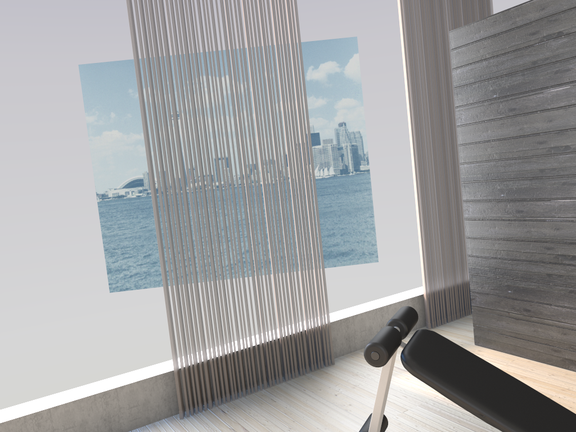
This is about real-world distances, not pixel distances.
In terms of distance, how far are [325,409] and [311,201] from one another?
1.29 meters

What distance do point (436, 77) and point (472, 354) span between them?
8.86ft

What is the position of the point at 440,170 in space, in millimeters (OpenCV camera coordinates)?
(1208, -358, 3945)

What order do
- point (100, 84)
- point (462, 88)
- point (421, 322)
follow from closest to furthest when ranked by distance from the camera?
point (462, 88) < point (421, 322) < point (100, 84)

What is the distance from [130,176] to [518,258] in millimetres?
31339

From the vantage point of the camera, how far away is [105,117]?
104ft

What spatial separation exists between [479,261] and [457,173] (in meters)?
0.96

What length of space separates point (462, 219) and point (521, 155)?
117cm

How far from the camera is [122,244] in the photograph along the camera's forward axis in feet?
106

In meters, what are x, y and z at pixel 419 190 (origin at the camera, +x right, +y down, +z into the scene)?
(1.01, -0.20, 3.85)

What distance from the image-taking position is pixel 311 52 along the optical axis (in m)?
31.9

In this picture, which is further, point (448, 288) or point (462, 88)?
point (448, 288)

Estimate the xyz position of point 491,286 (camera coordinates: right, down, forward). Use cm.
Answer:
(135, 47, 329)

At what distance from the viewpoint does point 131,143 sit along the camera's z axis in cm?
3195

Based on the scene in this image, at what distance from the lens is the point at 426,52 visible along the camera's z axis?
386 centimetres

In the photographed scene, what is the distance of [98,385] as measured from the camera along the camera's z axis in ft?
9.14

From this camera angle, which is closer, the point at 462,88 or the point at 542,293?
the point at 542,293

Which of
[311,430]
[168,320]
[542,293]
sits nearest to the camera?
[311,430]

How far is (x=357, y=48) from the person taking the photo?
32.0 metres

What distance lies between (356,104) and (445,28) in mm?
29102

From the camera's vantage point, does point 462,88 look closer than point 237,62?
No

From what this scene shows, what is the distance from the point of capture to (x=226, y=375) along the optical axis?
9.78 ft

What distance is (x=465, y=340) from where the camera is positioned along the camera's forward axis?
11.7 feet
